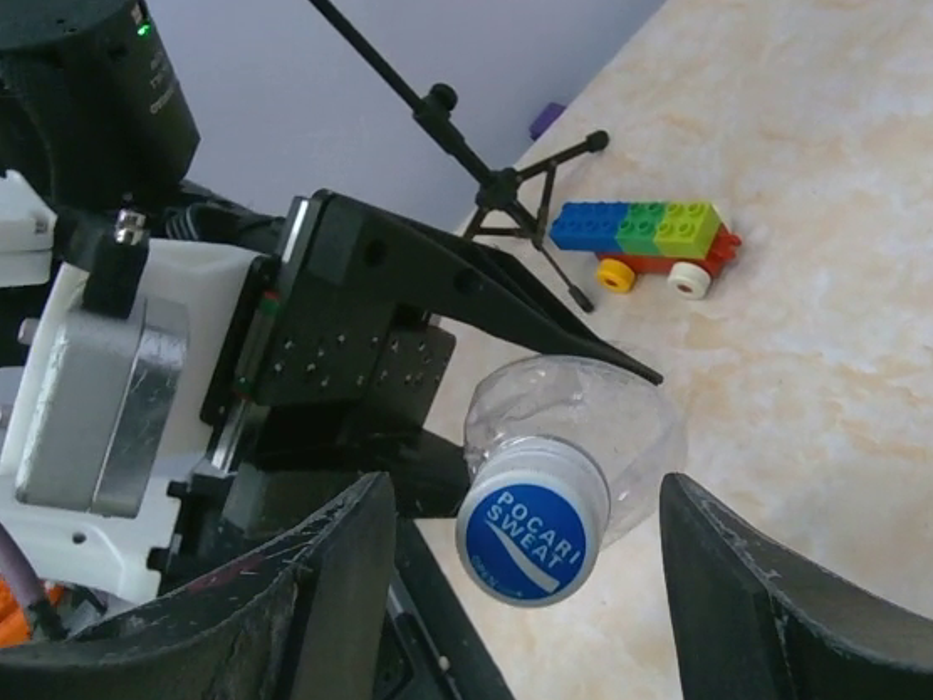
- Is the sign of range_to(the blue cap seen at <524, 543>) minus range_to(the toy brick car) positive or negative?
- Negative.
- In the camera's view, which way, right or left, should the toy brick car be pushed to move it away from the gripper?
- Right.
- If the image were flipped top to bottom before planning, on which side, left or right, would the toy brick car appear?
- Right.
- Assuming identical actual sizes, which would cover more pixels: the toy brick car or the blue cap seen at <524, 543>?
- The blue cap.
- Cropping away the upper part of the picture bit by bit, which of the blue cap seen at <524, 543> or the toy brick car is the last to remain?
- The blue cap.
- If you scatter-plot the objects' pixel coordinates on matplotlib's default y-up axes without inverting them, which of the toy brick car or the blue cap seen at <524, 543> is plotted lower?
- The toy brick car.
